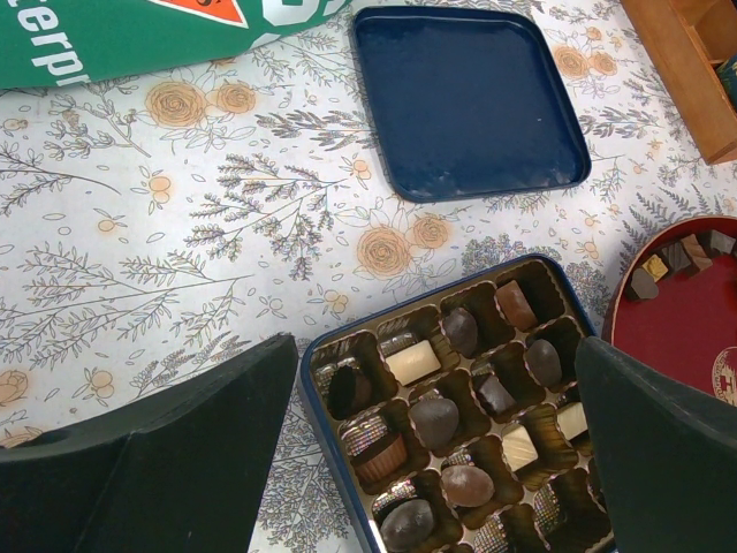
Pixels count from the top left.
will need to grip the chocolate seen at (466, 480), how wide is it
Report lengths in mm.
24 mm.
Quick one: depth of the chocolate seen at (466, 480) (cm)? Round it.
31 cm.
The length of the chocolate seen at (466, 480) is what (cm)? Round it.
3 cm.
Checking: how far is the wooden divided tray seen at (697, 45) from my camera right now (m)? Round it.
0.48 m.
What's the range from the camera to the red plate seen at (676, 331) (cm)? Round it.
42 cm.
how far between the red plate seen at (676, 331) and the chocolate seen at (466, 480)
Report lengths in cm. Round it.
23 cm.
